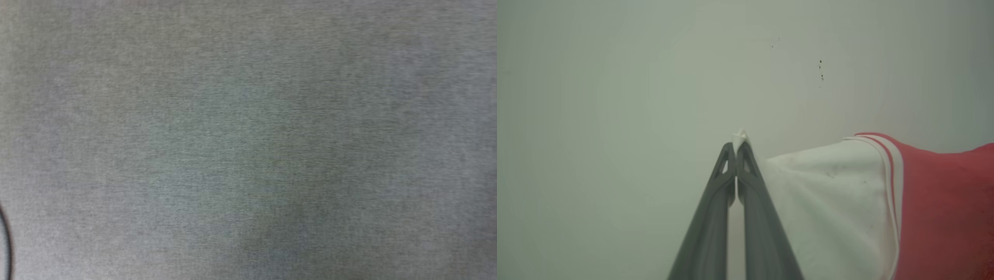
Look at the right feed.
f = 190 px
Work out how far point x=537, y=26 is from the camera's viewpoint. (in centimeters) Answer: It's 26.3 cm away.
